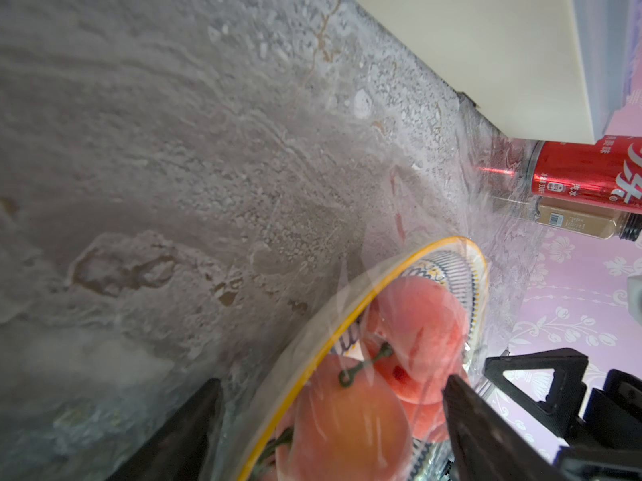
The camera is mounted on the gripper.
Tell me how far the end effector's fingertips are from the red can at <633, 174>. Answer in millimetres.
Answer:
roughly 321 millimeters
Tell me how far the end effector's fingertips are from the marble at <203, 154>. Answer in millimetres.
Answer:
roughly 83 millimeters
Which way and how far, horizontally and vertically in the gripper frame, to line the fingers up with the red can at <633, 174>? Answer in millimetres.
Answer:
right by 267 millimeters, up by 25 millimeters
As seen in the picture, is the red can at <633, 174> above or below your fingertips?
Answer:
above
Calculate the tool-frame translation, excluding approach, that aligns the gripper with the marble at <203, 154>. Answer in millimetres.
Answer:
left by 37 millimeters, up by 73 millimeters
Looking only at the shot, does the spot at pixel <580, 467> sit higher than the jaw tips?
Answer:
no
